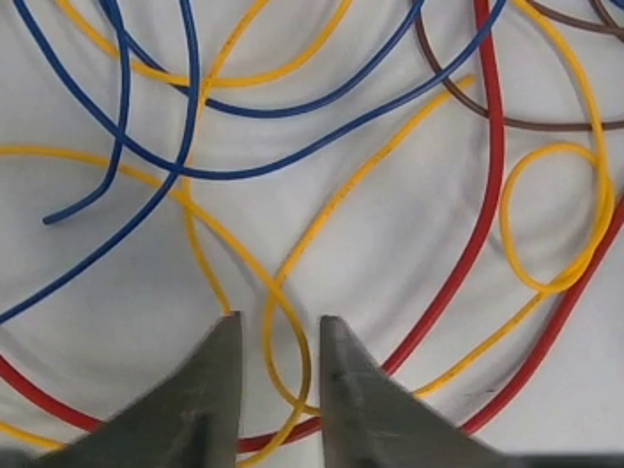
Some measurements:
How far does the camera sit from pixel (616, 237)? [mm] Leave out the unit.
172
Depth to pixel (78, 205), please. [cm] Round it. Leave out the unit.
15
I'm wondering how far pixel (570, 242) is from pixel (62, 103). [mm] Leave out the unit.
124
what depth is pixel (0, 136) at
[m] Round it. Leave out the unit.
0.15
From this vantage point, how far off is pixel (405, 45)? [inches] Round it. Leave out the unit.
6
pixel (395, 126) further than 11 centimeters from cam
Yep
